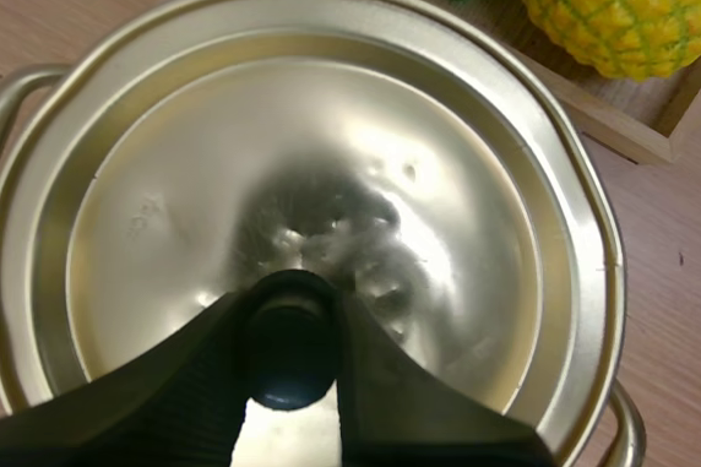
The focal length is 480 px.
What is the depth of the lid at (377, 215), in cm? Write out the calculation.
Real size ≈ 16.2 cm
Edge pixels: (0, 175), (619, 241)
Size in pixels = √((619 - 0)² + (241 - 175)²) = 623 px
Depth = focal length · real size / size in pixels = 480 · 16.2 / 623 = 12.5 cm
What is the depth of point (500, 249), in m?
0.14
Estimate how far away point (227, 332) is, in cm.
10.3
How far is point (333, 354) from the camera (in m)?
0.11
